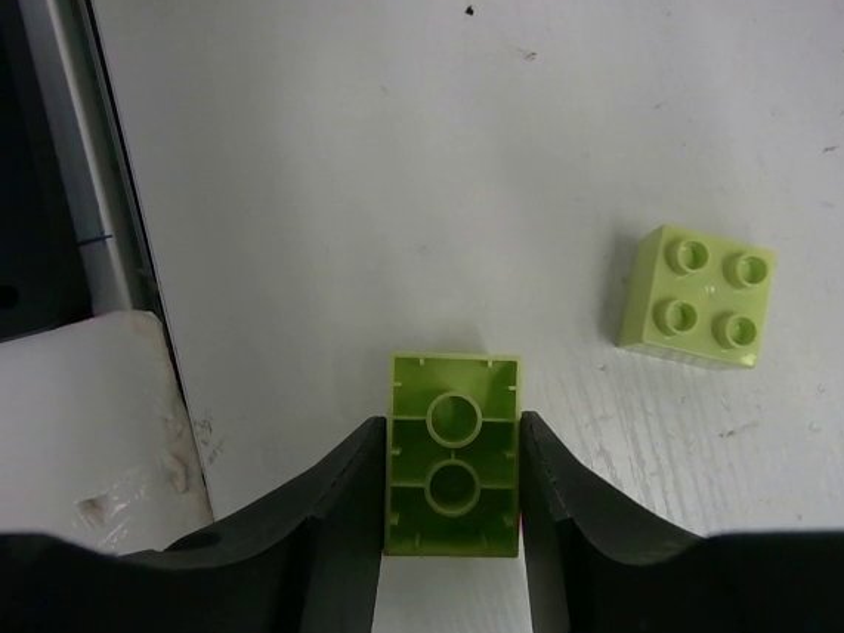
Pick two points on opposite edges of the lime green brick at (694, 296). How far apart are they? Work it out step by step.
Physical span ≈ 3.5 cm
Endpoints: (630, 284), (767, 311)
Span in pixels = sqrt((767 - 630)^2 + (311 - 284)^2) = 140 px
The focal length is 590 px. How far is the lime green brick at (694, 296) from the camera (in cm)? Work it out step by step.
Distance from the camera = focal length * physical span / span in pixels = 590 * 3.5 / 140 = 14.8 cm
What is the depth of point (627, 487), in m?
0.163
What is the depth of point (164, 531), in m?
0.152
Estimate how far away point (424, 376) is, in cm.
13.9
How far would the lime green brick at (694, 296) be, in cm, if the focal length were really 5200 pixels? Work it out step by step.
Distance from the camera = focal length * physical span / span in pixels = 5200 * 3.5 / 140 = 130.0 cm
